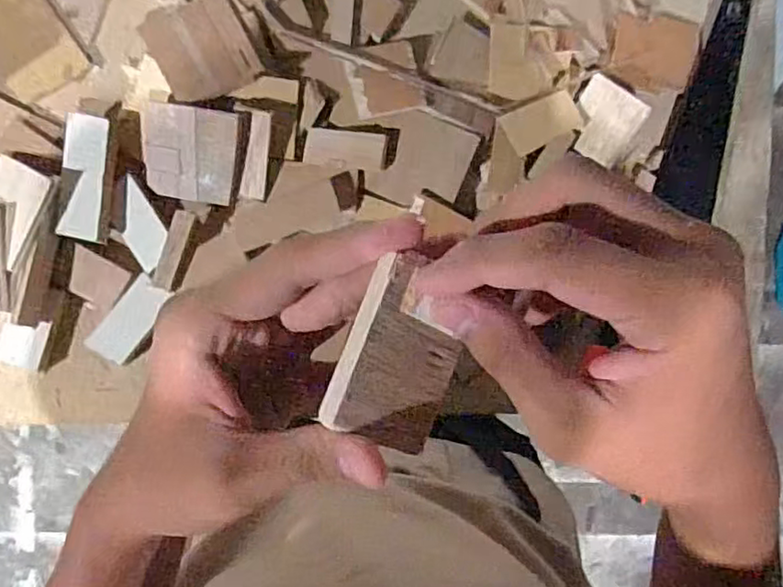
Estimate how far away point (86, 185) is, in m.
0.546
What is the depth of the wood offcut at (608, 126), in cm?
61.5
